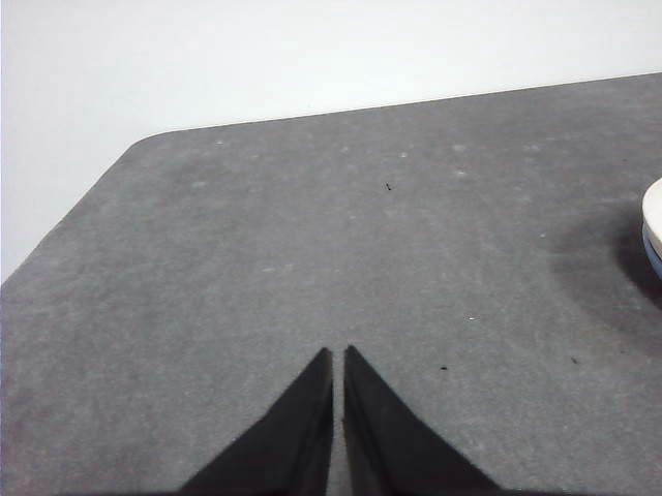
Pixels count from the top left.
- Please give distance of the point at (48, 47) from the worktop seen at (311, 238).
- 0.513 metres
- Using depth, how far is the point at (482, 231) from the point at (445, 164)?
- 0.143 metres
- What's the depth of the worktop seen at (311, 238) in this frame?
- 0.409 metres
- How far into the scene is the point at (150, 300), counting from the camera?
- 0.358 metres
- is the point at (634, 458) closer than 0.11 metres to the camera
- no
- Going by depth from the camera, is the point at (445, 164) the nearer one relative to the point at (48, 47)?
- yes
